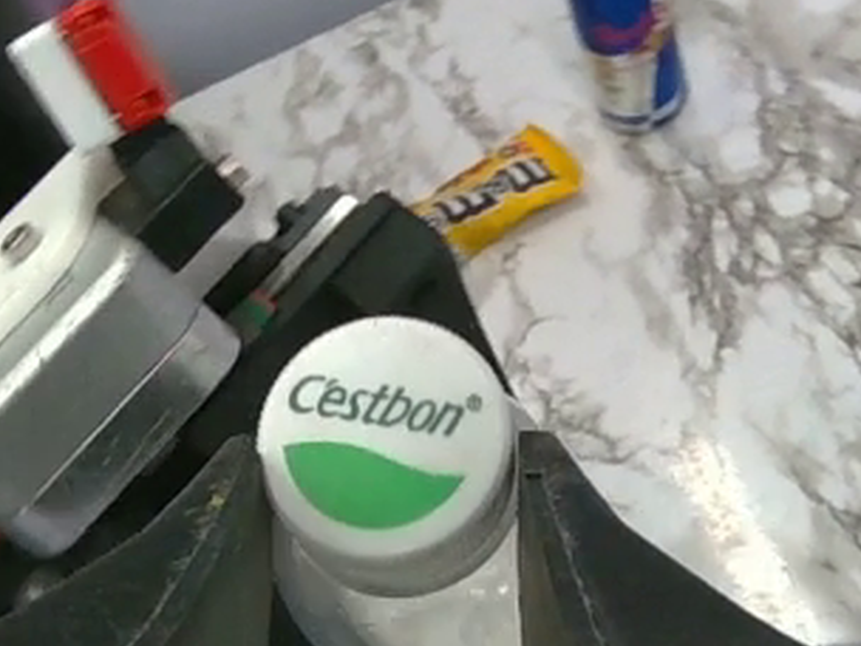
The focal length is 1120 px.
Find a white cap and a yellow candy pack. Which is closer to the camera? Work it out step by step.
White cap: pixel (389, 432), depth ≈ 13.1 cm
Yellow candy pack: pixel (528, 177), depth ≈ 61.8 cm
Comparison: 13.1 < 61.8
Answer: white cap
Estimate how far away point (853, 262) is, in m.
0.549
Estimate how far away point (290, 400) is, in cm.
13.4
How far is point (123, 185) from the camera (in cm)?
15.9
